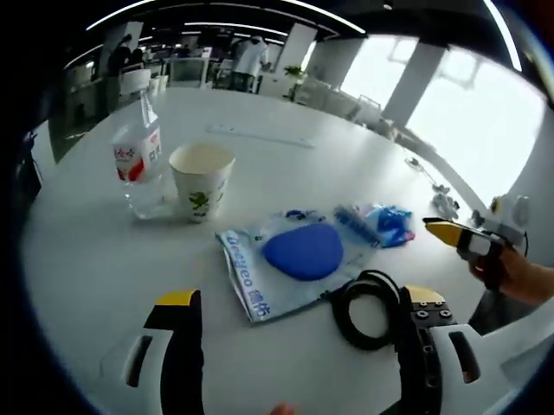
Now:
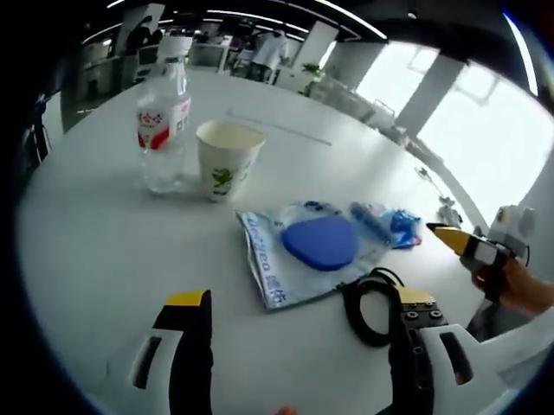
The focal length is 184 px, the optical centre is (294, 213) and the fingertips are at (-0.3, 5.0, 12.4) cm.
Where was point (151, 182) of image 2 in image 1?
[137, 210]
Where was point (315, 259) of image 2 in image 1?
[298, 270]
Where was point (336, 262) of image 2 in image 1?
[320, 270]
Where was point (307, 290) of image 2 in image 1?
[291, 301]
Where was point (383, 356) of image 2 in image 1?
[379, 359]
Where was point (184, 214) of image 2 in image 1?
[168, 238]
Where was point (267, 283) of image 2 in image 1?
[250, 298]
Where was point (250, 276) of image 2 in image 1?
[233, 292]
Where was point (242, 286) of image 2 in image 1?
[226, 302]
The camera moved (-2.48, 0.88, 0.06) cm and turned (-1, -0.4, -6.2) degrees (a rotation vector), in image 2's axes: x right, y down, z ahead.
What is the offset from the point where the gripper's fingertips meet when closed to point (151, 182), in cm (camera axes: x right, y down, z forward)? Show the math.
Match in image 1: (137, 210)
Lens distortion: too large to triangulate
Depth by eye ~ 17.1 cm
Right of the camera ~ -17.3 cm
Down from the camera ~ -3.7 cm
From the fingertips = (right, down, depth) - fingertips = (-17.3, -3.7, 17.1) - (-0.3, 5.0, 12.4) = (-17.0, -8.7, 4.7) cm
Is that point where the fingertips would close? no
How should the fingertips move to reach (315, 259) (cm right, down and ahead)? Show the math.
Match in image 1: (298, 270)
Lens distortion: small
Without the rotation = (298, 270) rotated by (1, 0.4, 6.2) degrees = (293, 267)
Disparity in x = 293 - 315 = -22 px
Pixels from centre = 293 - 294 = -1 px
Depth = (focal length * move right - pixels from centre * move ahead) / disparity = (184 * (-2.48) - (-1) * 0.06) / (-22) = (-456.32 - (-0.06)) / (-22) = -456.26 / (-22) = 20.7 cm
Right of the camera ~ 2.4 cm
Down from the camera ~ 5.4 cm
From the fingertips = (right, down, depth) - fingertips = (2.4, 5.4, 20.7) - (-0.3, 5.0, 12.4) = (2.7, 0.4, 8.3) cm
Is that point where the fingertips would close? no
